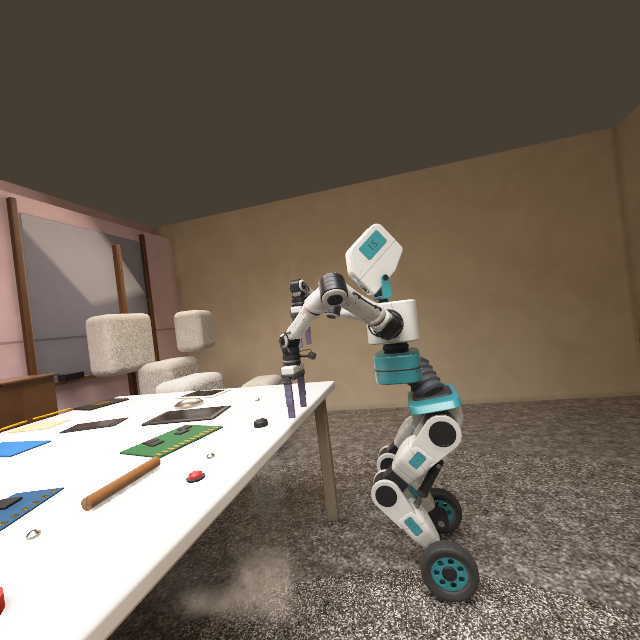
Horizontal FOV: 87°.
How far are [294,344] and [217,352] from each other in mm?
3419

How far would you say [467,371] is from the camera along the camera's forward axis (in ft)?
12.018

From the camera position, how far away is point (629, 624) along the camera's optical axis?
1.100m

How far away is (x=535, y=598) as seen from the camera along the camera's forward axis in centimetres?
123.5

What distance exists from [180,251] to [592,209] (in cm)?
468.2

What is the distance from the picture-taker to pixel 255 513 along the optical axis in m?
2.022

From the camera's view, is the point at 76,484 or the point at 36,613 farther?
the point at 76,484

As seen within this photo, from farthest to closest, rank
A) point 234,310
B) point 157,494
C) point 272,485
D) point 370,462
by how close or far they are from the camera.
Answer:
1. point 234,310
2. point 370,462
3. point 272,485
4. point 157,494

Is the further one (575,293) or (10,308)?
(575,293)

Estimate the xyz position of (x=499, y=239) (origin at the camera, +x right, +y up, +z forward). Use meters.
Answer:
(1.878, 0.842, 3.544)

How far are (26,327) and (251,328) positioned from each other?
2.167 meters

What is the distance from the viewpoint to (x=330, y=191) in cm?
397.0

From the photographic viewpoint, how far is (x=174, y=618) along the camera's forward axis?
1339 millimetres

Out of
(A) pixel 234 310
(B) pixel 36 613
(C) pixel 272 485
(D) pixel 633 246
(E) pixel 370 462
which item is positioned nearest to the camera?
(B) pixel 36 613

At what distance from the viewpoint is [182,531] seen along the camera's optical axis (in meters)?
0.641

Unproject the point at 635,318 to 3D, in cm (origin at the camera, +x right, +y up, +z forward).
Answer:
(304.8, 1.4, 327.2)

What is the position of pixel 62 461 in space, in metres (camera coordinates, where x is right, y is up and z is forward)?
(-0.853, -0.469, 1.122)

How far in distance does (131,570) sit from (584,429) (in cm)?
320.2

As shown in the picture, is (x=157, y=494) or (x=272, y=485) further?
(x=272, y=485)

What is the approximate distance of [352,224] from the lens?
154.29 inches

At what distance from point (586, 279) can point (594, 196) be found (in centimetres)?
81.2

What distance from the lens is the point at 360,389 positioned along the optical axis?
3959 mm

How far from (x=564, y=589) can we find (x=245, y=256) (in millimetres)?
3962
